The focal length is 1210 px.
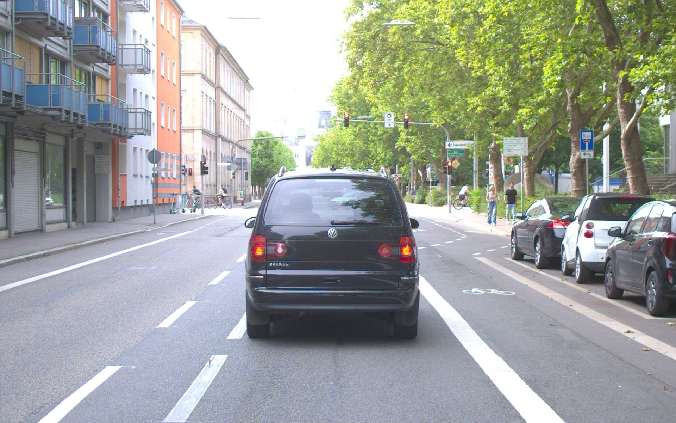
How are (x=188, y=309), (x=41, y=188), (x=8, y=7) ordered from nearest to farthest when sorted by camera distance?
1. (x=188, y=309)
2. (x=8, y=7)
3. (x=41, y=188)

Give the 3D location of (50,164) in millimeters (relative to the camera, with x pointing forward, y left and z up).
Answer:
(39176, 9265, 1382)

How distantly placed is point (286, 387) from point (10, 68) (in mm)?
21354

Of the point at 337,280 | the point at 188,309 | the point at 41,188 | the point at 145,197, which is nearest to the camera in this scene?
the point at 337,280

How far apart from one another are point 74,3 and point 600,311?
26.1 m

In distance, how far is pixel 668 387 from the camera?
32.0 ft

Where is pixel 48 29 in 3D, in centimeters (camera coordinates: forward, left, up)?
(3759, 894, 550)

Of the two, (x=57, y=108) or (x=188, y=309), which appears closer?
(x=188, y=309)

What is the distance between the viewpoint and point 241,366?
34.5ft

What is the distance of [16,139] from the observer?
35.3 m

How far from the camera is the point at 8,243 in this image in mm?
31592

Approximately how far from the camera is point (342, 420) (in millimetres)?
8052

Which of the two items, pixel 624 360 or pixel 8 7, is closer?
pixel 624 360

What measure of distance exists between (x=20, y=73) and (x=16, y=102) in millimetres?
754

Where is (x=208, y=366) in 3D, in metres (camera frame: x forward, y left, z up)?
(10.50, 1.10, -1.38)

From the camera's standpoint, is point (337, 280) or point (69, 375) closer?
point (69, 375)

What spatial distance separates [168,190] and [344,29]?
57.9ft

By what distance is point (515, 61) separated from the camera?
4393 centimetres

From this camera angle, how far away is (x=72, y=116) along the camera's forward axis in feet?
118

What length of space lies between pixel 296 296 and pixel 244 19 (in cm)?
4128

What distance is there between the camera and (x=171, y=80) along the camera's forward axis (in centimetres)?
6559

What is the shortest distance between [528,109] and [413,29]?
6.57 m

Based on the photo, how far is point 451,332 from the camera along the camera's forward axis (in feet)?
43.1
